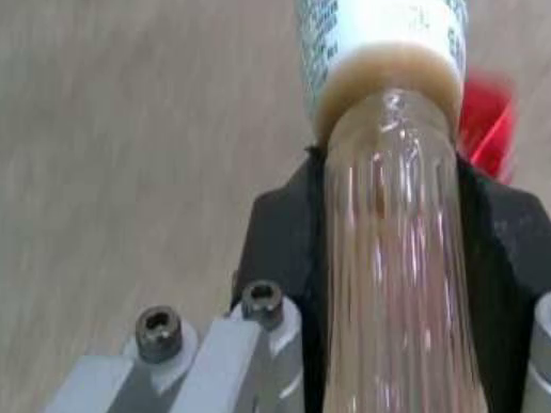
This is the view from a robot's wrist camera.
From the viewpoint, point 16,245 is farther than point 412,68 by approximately 0.14 m.
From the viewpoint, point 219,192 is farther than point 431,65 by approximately 0.15 m.
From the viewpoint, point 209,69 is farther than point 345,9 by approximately 0.17 m.
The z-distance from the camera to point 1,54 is 0.28 m.
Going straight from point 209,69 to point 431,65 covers 0.19 m.
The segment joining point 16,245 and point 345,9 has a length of 0.19 m.
